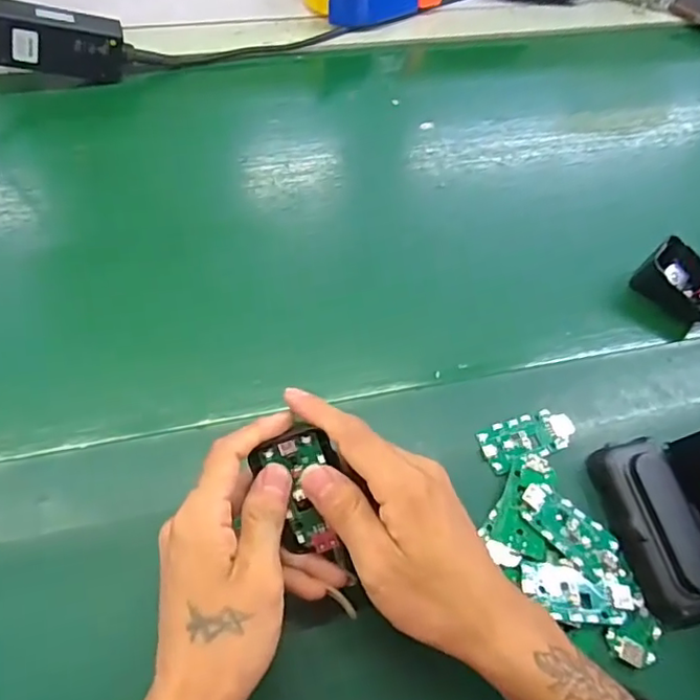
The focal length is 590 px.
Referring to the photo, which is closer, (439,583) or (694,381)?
(439,583)

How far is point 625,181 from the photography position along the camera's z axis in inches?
23.03

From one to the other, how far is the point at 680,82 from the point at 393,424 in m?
0.679

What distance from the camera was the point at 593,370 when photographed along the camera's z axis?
45.3 centimetres

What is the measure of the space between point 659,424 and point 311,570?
277 mm

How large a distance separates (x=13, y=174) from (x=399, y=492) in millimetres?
465

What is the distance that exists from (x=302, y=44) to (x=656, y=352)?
459mm

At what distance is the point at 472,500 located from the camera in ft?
1.302

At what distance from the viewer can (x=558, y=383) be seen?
0.445m

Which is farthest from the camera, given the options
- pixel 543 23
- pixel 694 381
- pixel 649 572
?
pixel 543 23

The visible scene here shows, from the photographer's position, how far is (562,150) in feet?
1.925

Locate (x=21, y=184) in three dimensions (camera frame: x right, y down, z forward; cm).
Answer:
(-29.9, -15.1, 52.0)

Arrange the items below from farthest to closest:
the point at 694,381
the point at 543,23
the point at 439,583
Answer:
the point at 543,23 > the point at 694,381 > the point at 439,583

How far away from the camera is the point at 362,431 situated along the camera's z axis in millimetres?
310

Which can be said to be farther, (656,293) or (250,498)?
(656,293)

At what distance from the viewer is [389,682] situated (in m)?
0.338

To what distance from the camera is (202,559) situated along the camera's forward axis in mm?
279

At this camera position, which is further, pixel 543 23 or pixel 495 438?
pixel 543 23

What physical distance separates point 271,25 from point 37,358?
42.3 centimetres

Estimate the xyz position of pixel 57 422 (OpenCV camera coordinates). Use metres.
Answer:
(-0.229, 0.055, 0.458)

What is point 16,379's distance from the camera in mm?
452

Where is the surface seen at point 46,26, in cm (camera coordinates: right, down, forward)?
(-26.9, -28.7, 49.9)
